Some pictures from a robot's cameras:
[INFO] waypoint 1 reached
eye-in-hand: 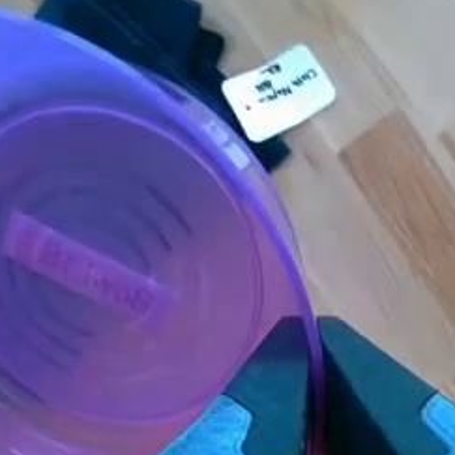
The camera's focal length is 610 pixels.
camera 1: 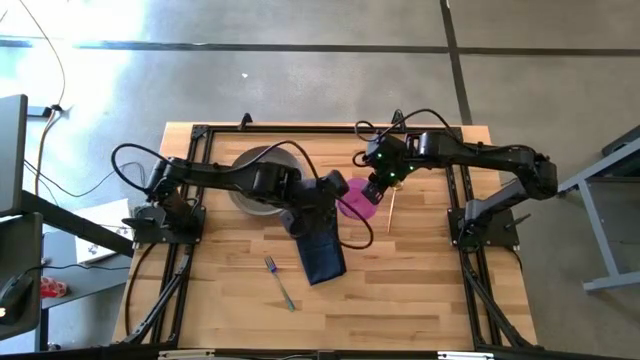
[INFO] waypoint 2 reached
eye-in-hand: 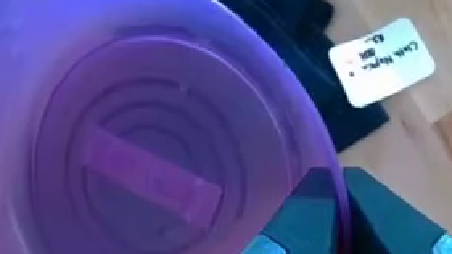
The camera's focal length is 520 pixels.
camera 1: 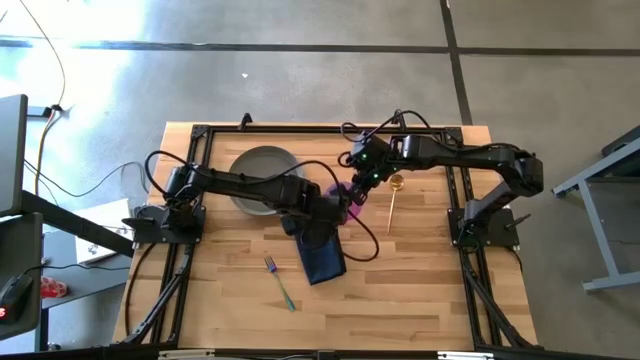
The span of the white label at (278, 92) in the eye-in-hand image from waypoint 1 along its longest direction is 49 mm.
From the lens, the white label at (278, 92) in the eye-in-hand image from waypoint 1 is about 307 mm away.
